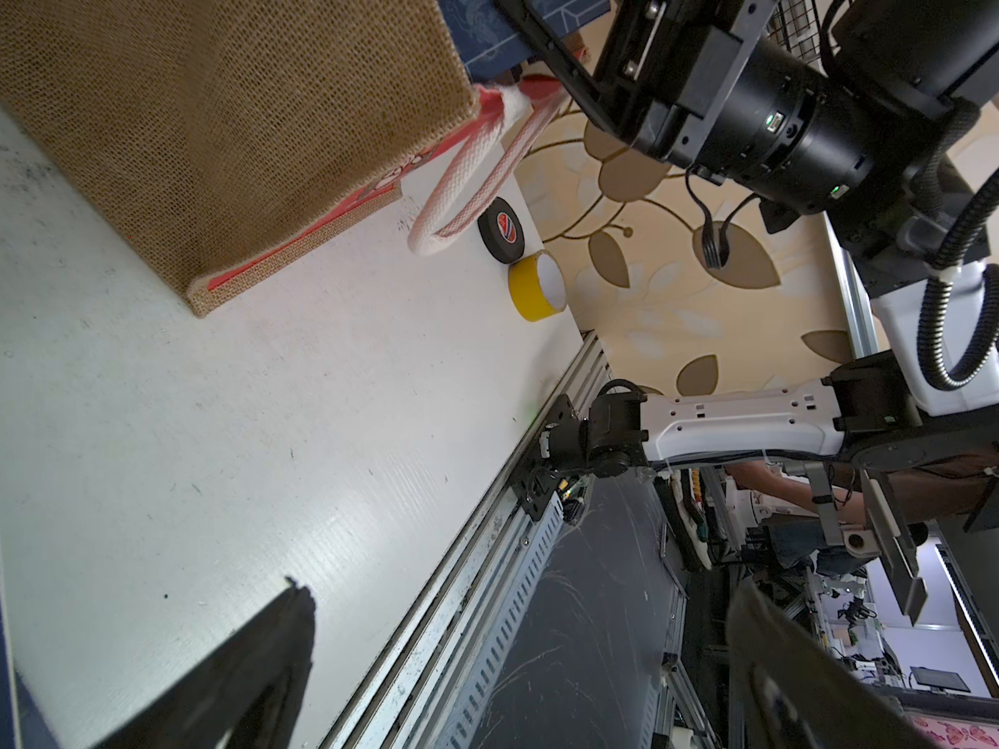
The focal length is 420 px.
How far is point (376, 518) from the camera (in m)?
0.355
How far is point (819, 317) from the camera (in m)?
0.662
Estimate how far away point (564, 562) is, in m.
0.559
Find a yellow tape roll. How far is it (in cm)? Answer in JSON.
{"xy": [537, 284], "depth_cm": 58.0}
